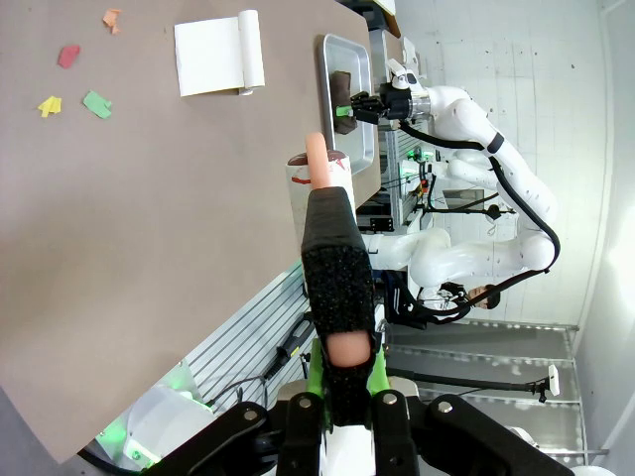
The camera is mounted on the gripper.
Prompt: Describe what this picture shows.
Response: A gripper's view of a brown-covered table with small colored scraps, a white pad or cloth and a metal tray, with a white robot arm reaching toward the tray.

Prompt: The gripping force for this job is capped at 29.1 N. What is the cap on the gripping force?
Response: 29.1 N

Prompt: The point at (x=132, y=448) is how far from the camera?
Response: 19.1 inches

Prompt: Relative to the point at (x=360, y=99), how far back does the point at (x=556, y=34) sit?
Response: 69.9 inches

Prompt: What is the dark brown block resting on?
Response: The dark brown block is resting in a silver metal tray.

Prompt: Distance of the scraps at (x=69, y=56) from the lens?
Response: 10.5 inches

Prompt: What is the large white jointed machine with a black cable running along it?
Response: A robot arm

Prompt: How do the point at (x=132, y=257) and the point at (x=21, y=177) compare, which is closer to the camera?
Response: The point at (x=21, y=177)

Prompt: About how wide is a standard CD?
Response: A standard CD is about 12 centimeters across.

